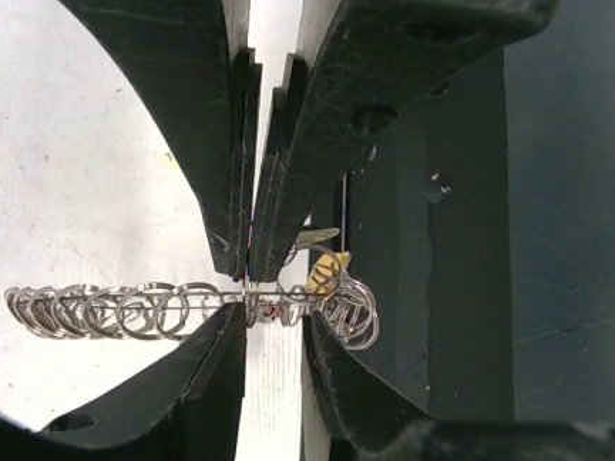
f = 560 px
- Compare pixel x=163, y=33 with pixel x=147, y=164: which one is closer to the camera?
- pixel x=163, y=33
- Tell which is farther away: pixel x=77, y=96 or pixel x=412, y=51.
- pixel x=77, y=96
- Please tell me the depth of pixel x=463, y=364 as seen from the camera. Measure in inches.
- about 16.4 inches
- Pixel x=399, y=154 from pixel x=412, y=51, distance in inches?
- about 14.9 inches
